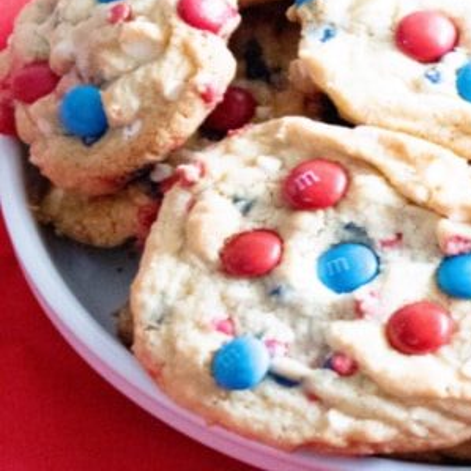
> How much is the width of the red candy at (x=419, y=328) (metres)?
0.013 m.
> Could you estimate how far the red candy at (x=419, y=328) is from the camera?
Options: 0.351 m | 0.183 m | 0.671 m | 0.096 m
0.351 m
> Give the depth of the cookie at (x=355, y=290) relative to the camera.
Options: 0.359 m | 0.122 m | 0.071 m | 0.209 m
0.359 m
